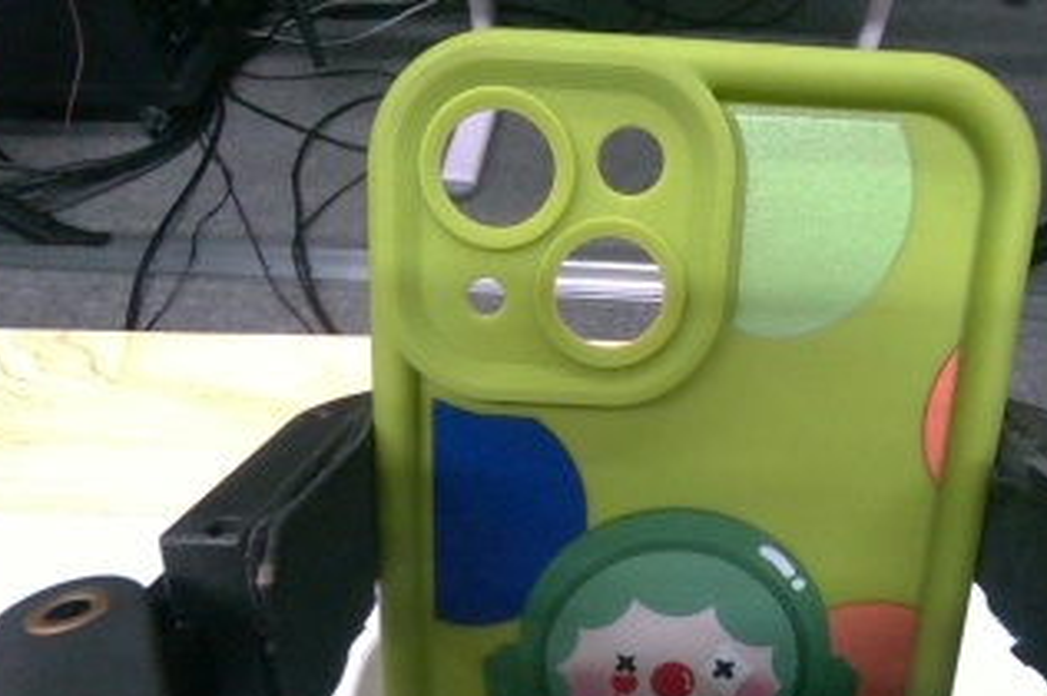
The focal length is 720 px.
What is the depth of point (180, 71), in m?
1.365
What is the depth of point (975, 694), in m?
0.204
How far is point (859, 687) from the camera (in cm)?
8.8
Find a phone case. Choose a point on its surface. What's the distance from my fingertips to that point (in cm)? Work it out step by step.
Where the fingertips would meet: pixel (655, 451), depth ≈ 11.2 cm
Phone case: pixel (684, 495), depth ≈ 8.4 cm
Ahead = object depth − fingertip depth = 8.4 − 11.2 = -2.8 cm
Right of the fingertips ≈ 0.1 cm
Down from the fingertips ≈ 0.3 cm
Straight-line distance = √(ahead² + right² + down²) = √((-2.8)² + 0.1² + 0.3²) = 2.8 cm
